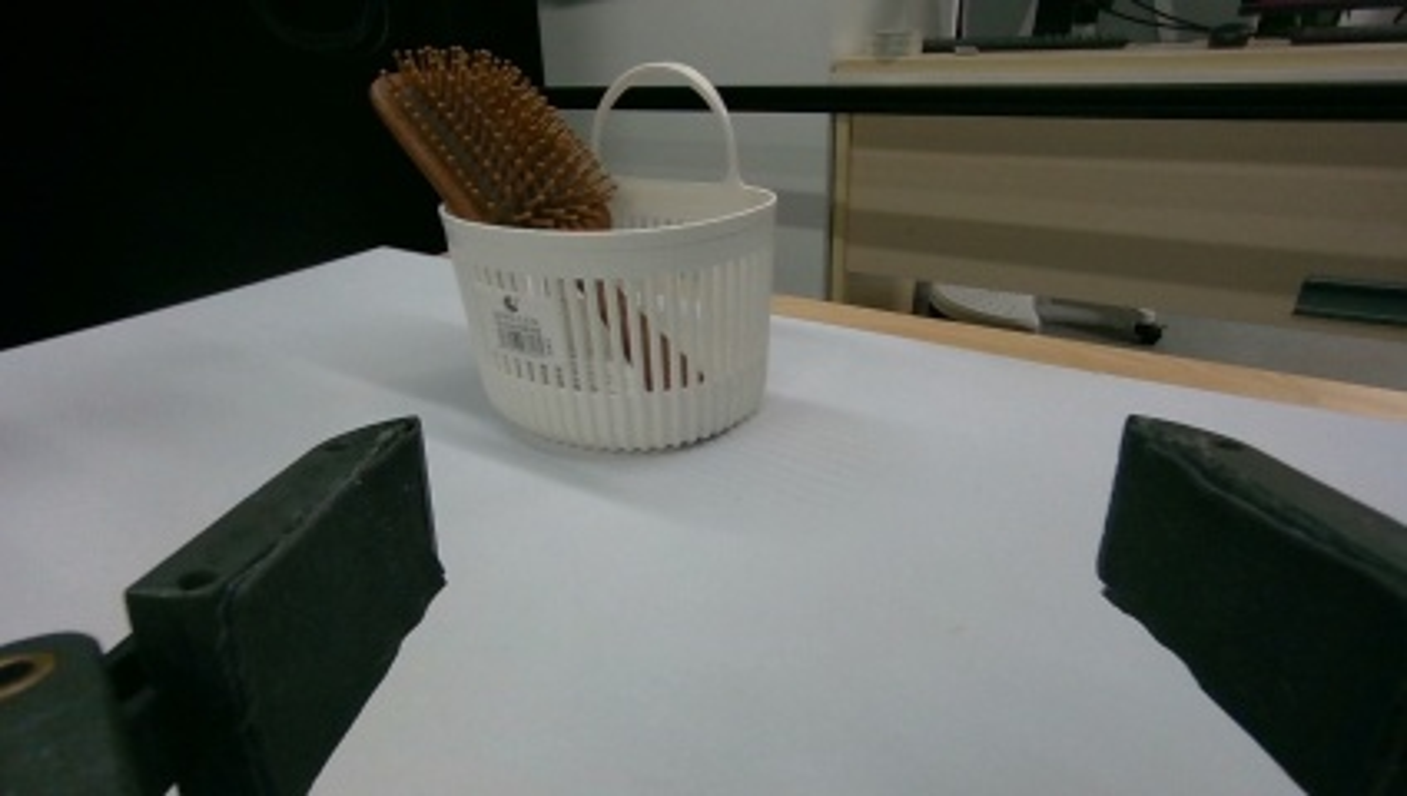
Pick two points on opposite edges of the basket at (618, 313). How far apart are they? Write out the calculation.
Physical size ≈ 14.0 cm
Opposite edges: (465, 302), (772, 228)
Apparent size = sqrt((772 - 465)^2 + (302 - 228)^2) = 316 px
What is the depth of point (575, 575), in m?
0.252
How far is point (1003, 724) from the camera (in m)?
0.191
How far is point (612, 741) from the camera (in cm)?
19.1
